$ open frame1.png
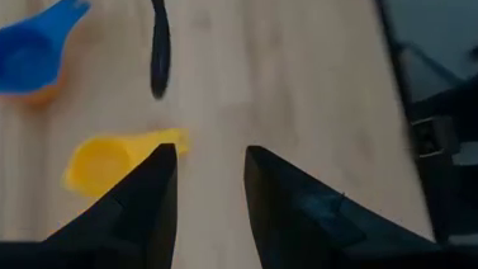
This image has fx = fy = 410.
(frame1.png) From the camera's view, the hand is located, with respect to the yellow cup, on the right.
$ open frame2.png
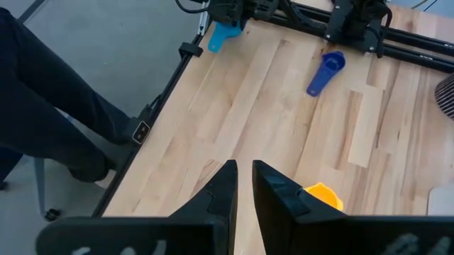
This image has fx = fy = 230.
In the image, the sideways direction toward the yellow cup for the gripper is right.
